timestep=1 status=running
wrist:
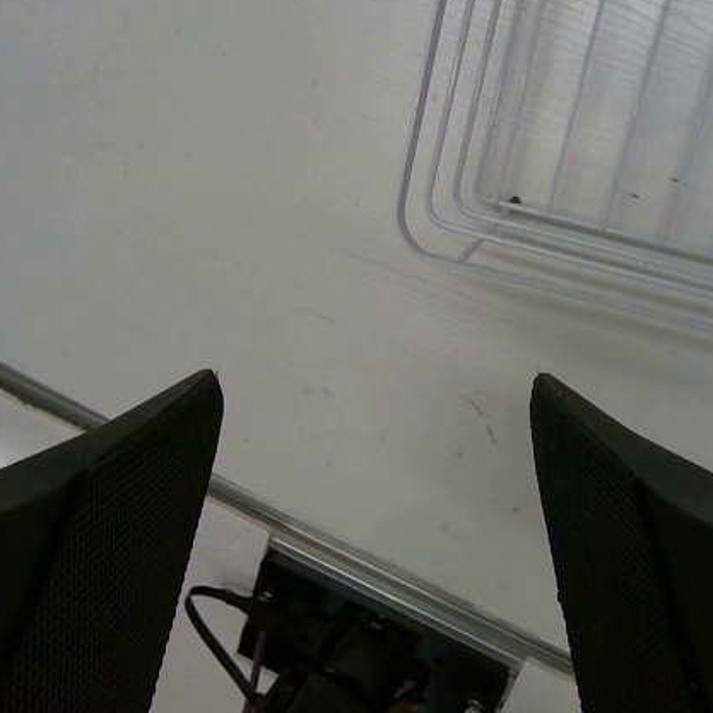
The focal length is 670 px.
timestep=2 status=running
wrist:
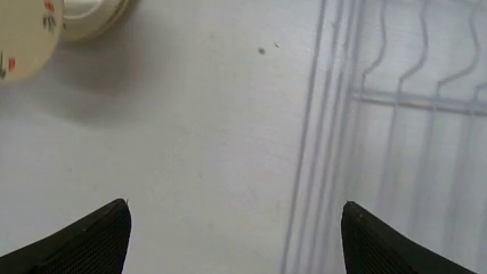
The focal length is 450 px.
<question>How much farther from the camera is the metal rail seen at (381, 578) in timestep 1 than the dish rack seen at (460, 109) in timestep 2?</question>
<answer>0.106 metres</answer>
